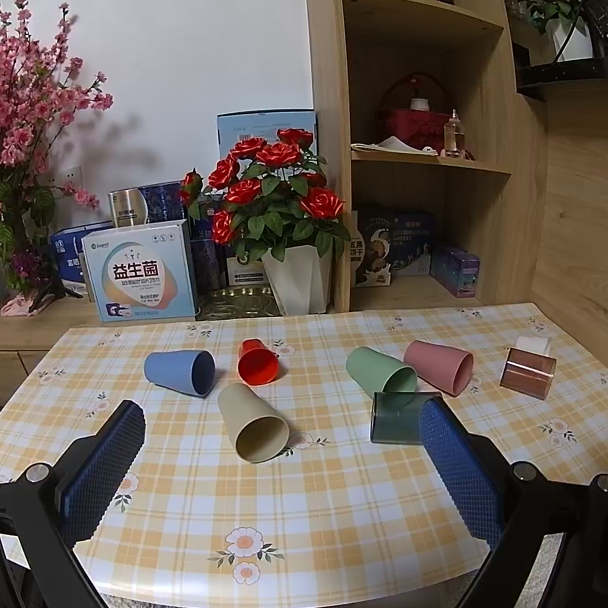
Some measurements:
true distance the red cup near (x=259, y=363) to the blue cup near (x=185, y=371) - 12.9 centimeters
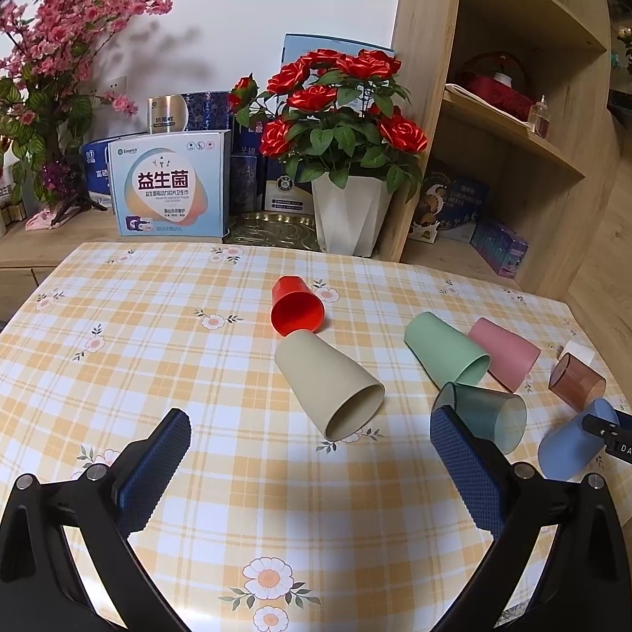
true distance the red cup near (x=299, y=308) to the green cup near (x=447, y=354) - 19.2 centimeters
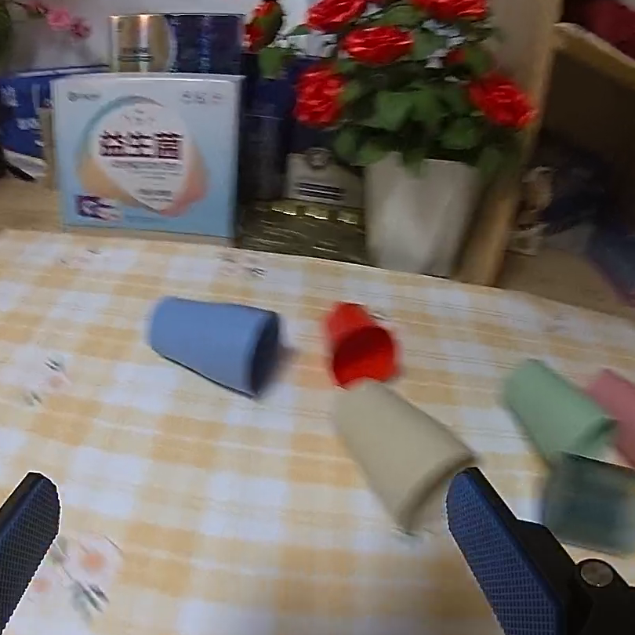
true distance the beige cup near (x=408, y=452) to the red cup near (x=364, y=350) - 15.0 centimeters
